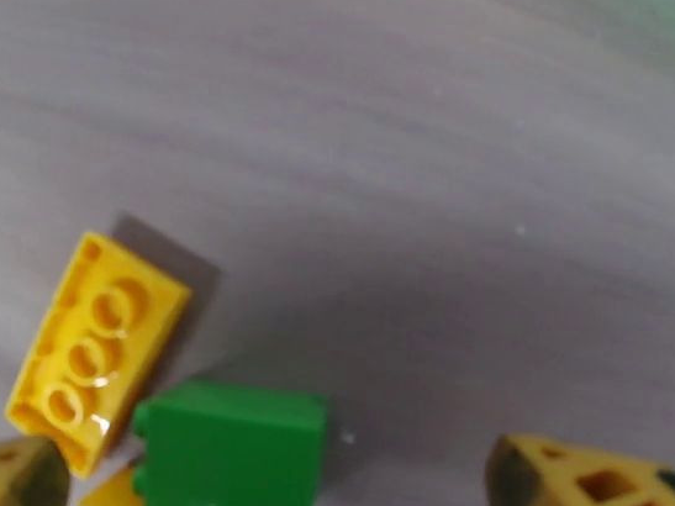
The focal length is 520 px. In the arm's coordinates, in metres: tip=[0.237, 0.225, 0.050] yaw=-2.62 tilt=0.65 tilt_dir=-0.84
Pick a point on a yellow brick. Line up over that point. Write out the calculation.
Yellow brick: pixel (114, 312)
Where the gripper would land: (299, 461)
Offset right in the image ~ -0.053 m
Offset up in the image ~ 0.030 m
Image right, in the arm's axes = (cos(yaw), sin(yaw)) = (cos(-2.62), sin(-2.62)) = (-0.867, -0.498)
Image up, in the arm's axes = (-sin(yaw), cos(yaw)) = (0.498, -0.867)
Move = offset right * image right + offset up * image up = -0.053 * (-0.867, -0.498) + 0.030 * (0.498, -0.867) = (0.061, 0.000) m
New position = tip + move = (0.237, 0.225) + (0.061, 0.000) = (0.298, 0.225) m
Length of the move = sqrt(0.061**2 + 0.000**2) = 0.061 m
Lined up to begin with (within 0.02 m)? 0.061 >= 0.02, so no
